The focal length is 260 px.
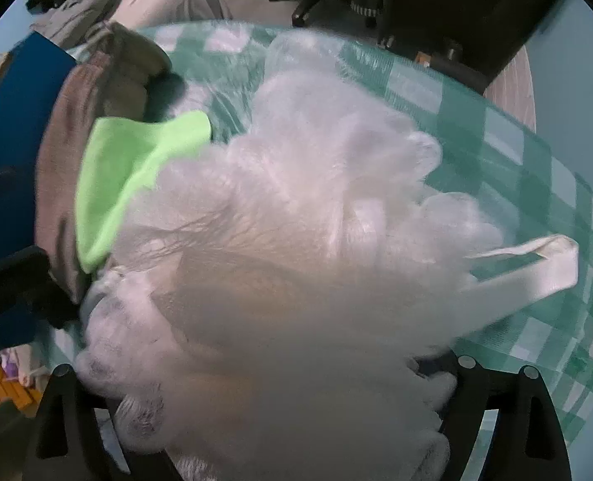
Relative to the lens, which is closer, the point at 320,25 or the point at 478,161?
the point at 478,161

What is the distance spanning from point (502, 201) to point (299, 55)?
6.23 inches

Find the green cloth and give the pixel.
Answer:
(130, 179)

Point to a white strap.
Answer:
(530, 271)

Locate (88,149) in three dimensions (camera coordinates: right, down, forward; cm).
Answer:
(-12.2, -5.3, 10.7)

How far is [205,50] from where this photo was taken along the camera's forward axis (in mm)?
147

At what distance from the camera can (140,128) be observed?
0.124 meters

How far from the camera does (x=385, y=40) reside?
30.28 inches

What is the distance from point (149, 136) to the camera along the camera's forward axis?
0.131 metres

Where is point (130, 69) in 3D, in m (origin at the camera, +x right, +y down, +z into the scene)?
(-0.107, -0.110, 0.112)

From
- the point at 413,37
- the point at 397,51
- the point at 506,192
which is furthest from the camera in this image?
the point at 397,51

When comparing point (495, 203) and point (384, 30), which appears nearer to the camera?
point (495, 203)

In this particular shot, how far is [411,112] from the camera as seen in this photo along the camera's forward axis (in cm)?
12.7

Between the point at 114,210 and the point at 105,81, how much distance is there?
0.087 meters

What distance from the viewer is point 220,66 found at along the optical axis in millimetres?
144

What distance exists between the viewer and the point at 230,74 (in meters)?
0.143

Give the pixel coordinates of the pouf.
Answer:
(289, 262)

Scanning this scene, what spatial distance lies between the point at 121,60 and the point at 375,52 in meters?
0.166

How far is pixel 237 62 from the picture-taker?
143 mm
